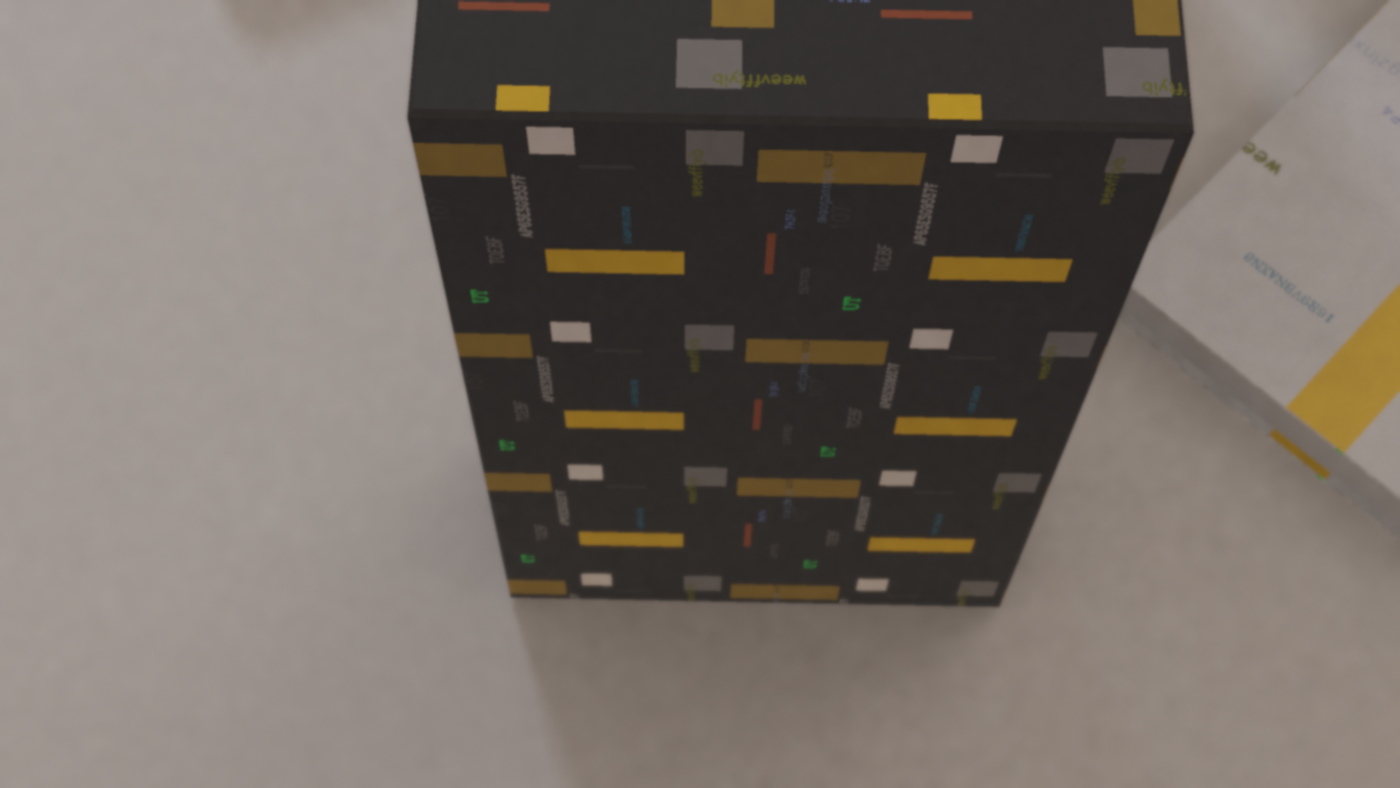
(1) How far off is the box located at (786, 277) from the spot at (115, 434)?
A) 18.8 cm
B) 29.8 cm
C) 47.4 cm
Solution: A
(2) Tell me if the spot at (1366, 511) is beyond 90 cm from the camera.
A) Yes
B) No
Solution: B
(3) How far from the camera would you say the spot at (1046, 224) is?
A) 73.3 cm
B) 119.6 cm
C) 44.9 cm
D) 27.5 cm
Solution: D
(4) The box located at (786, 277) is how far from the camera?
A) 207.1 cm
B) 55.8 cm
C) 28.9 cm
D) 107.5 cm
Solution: C
